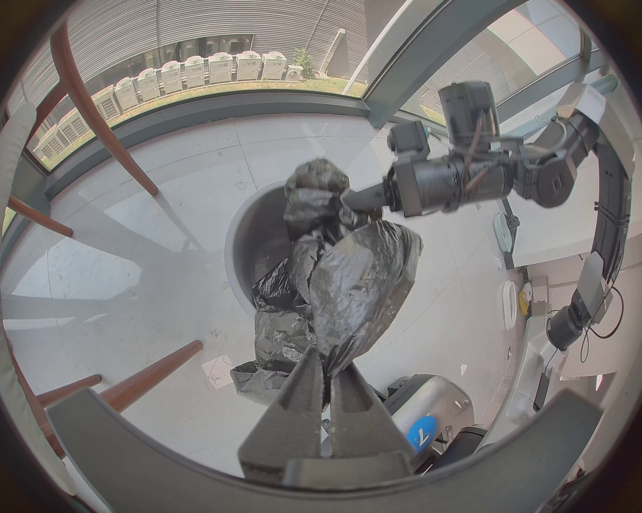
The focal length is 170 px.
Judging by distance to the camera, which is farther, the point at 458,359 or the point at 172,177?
the point at 458,359

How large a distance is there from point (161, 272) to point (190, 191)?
226mm

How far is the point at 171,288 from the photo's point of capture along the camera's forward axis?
1.104 feet

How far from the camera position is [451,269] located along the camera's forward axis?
75.3cm

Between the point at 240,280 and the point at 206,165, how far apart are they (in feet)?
1.422

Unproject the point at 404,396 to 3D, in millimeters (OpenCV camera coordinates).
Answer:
(189, 316, 302)

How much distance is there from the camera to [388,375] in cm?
50.5

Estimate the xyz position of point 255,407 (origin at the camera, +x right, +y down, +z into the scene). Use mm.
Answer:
(-169, 394, 349)

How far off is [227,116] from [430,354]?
1197 millimetres

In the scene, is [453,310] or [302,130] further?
[453,310]

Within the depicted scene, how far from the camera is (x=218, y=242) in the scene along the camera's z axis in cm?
40.0

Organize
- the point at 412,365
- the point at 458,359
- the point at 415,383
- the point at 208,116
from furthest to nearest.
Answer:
1. the point at 458,359
2. the point at 412,365
3. the point at 208,116
4. the point at 415,383

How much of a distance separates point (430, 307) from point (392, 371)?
309 millimetres

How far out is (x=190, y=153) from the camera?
0.400 meters

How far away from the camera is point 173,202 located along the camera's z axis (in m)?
0.367

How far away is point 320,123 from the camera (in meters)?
0.610

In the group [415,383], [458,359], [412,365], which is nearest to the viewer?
[415,383]

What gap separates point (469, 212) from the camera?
1.006 meters

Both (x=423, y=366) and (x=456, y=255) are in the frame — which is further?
(x=456, y=255)

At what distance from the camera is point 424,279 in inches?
25.76

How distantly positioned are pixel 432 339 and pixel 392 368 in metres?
0.244

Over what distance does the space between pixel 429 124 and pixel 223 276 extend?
159.8cm

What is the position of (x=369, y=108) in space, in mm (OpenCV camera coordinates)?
(246, -746, 689)
